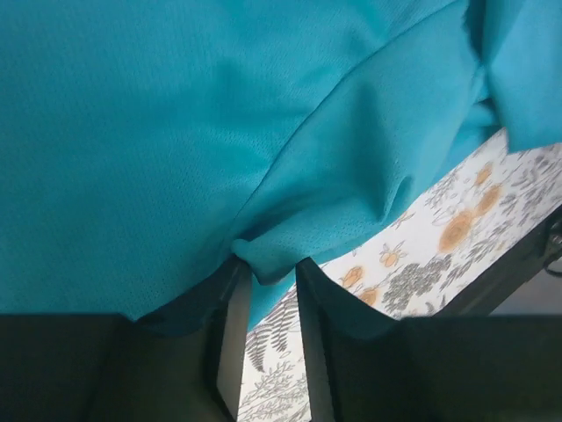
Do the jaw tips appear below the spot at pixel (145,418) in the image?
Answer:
No.
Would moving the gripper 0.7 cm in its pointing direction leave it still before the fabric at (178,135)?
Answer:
yes
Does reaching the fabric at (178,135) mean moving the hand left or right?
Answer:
Left, that's it.
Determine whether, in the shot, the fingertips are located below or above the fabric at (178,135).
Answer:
In the shot, the fingertips are below the fabric at (178,135).
